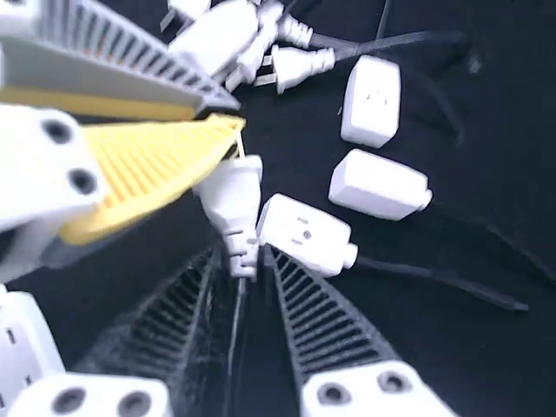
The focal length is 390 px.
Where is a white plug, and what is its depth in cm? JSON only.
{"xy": [375, 186], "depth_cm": 21.2}
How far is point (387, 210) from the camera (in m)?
0.229
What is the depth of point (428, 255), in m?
0.237
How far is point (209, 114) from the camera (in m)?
0.120
